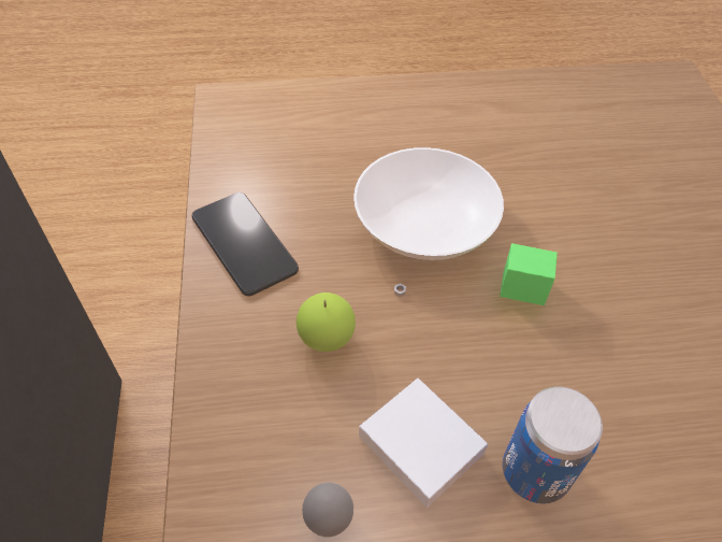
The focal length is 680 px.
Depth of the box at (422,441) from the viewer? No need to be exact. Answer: Looks like 64 cm.
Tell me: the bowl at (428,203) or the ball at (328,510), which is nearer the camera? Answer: Looks like the ball.
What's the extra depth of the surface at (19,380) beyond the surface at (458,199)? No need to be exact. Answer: It's 23 cm farther away.
